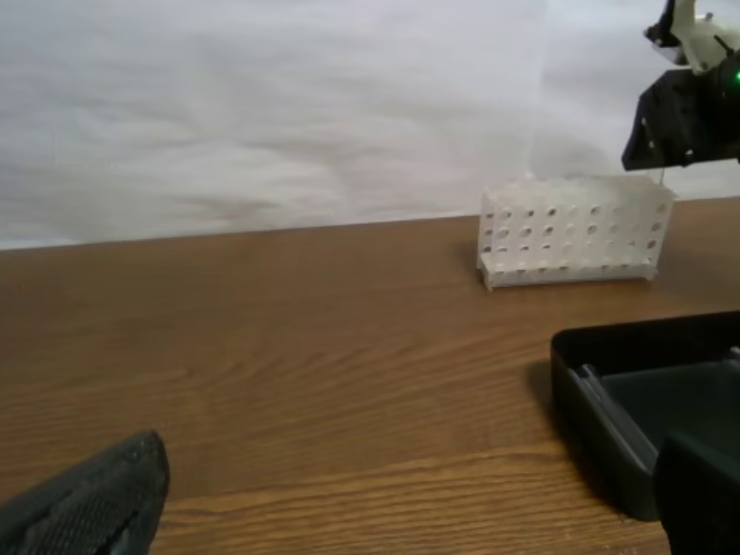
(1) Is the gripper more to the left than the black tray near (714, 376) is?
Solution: yes
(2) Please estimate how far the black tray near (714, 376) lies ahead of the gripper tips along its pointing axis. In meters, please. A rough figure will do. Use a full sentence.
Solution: Looking down the gripper's axis, the fingertips are behind the black tray near (714, 376) by 0.24 meters.
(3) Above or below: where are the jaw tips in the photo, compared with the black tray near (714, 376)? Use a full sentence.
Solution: The jaw tips appear below the black tray near (714, 376) in the photo.
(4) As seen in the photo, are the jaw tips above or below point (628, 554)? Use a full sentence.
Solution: In the photo, the jaw tips are above point (628, 554).
